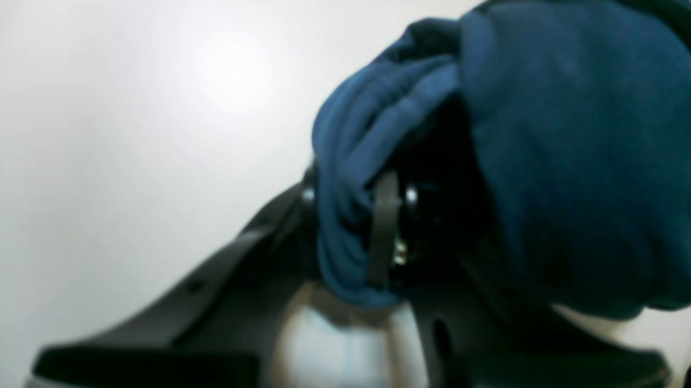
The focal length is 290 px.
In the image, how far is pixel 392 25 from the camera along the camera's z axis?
13.3cm

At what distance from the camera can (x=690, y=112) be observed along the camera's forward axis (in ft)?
0.22

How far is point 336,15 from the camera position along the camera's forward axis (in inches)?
5.02
